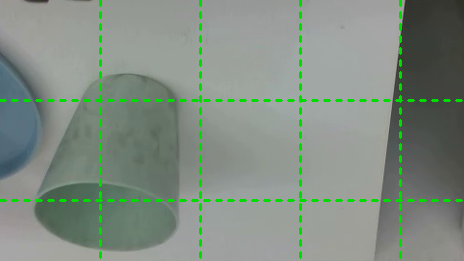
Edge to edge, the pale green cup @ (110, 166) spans 7.1 cm.
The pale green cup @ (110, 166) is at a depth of 30.9 cm.
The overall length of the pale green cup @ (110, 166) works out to 10.9 cm.
